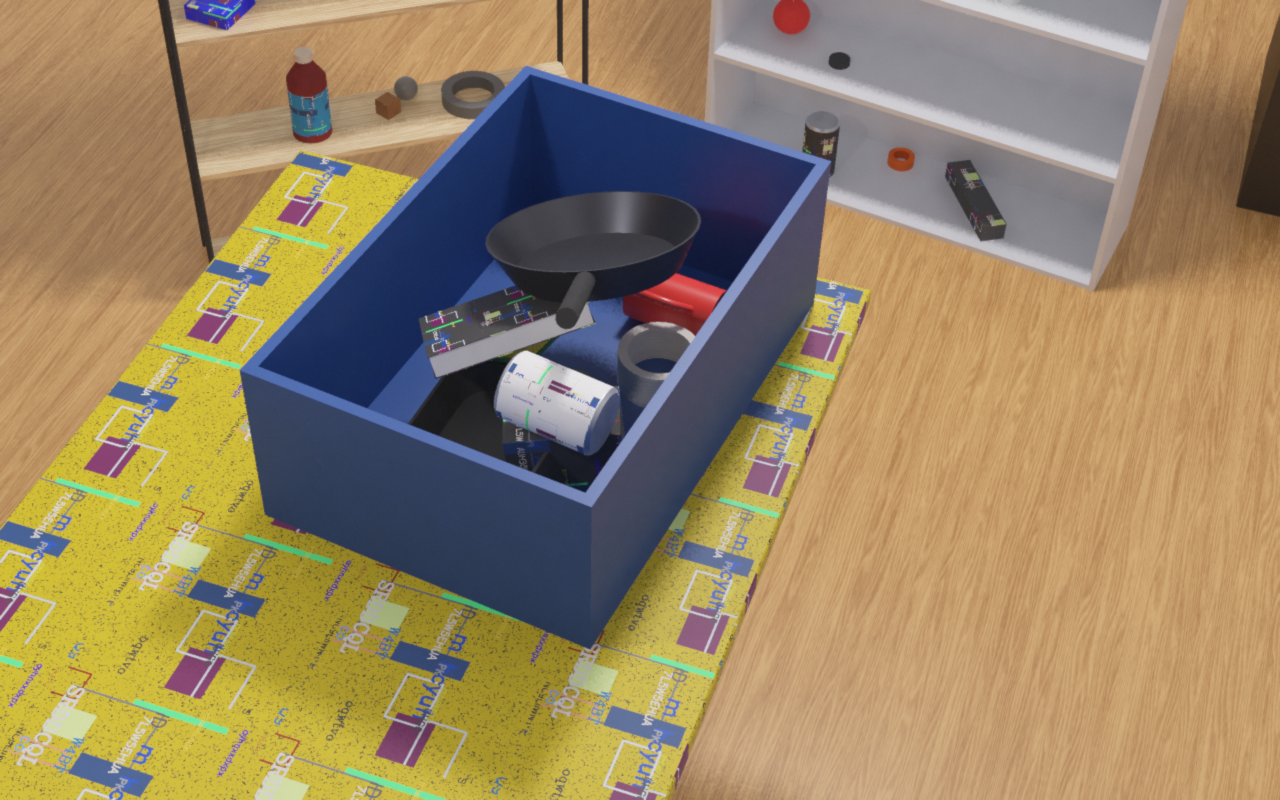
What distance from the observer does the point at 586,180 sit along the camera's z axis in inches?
92.39

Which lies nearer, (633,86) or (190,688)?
(190,688)

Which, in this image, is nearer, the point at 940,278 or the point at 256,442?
the point at 256,442

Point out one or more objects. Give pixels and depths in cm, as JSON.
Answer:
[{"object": "can", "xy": [556, 402], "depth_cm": 188.3}]

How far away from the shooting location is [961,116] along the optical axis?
3.386 meters

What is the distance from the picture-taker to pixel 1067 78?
3.440m

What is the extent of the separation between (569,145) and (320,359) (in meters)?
0.475

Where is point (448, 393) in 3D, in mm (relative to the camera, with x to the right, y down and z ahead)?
(-215, -7, 2117)

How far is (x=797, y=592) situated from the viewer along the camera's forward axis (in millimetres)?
2930

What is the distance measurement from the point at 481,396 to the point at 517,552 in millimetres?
300

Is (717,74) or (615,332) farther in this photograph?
(717,74)

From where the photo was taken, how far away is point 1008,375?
328.5 centimetres

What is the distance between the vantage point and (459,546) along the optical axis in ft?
6.320

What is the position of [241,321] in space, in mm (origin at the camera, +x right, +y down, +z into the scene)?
(-481, -95, 2276)

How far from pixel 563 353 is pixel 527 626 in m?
0.409

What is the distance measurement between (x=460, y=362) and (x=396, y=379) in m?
0.214

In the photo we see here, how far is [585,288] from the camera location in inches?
75.56

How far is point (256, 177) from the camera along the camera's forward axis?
362.3 centimetres
